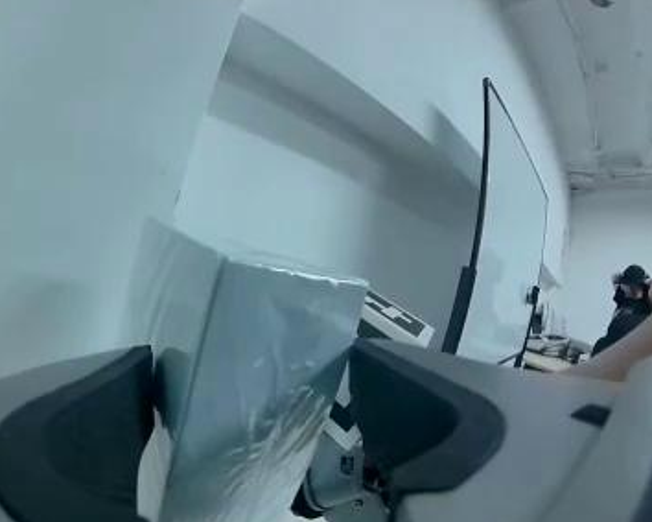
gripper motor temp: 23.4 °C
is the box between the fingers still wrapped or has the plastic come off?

still wrapped

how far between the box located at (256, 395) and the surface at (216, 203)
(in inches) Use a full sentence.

The real-world distance between the box located at (256, 395) and the surface at (216, 203) is approximately 21.7 inches.

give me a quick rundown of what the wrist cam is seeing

Two dark-tipped gripper fingers are on either side of a shiny, plastic-wrapped box, with a black-and-white marker pattern partly visible behind it. The background is a white-walled room with a large dark-framed panel on the right. At the far right edge there's a person in dark clothing and a cap, near a cluttered surface.

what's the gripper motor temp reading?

23.4 °C

